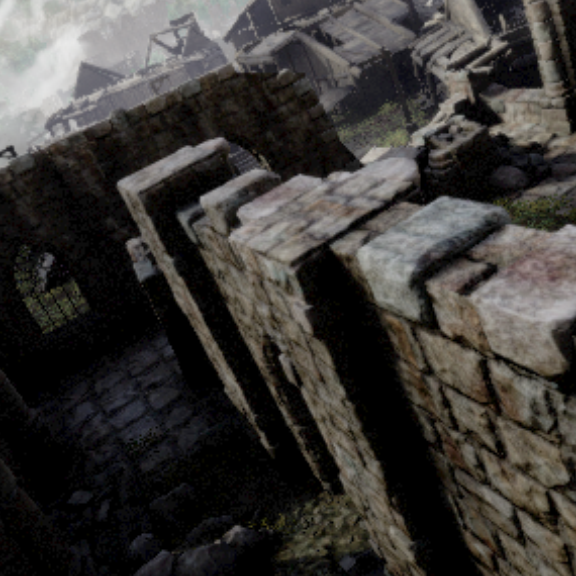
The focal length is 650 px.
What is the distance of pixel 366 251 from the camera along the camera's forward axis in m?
4.32

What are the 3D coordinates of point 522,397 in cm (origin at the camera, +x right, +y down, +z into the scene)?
(134, 60, 369)

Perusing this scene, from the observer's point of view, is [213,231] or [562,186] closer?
[213,231]

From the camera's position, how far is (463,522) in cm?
571

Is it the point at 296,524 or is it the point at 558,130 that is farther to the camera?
the point at 558,130

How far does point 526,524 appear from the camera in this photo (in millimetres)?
4607

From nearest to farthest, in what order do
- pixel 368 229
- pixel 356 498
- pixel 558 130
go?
pixel 368 229
pixel 356 498
pixel 558 130

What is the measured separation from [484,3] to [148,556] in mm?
34830

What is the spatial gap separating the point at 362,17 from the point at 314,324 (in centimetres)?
4108

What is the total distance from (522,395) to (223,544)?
684 centimetres

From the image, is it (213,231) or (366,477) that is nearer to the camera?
(366,477)

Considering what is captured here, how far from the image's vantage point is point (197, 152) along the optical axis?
9.53m

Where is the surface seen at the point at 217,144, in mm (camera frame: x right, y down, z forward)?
(-1033, -2171, 9519)

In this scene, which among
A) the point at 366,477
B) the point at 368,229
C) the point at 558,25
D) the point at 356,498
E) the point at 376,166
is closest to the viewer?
the point at 368,229

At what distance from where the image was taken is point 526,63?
26450mm

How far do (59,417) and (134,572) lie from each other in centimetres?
845

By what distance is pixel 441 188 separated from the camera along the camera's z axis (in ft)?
60.8

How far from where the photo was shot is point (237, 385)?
10.3m

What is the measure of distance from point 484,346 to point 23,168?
16508mm

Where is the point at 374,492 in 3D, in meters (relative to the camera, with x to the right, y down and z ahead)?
(0.84, 1.90, 6.30)

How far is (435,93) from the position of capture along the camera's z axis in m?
33.6

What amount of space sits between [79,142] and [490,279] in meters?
16.2

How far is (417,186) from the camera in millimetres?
5152
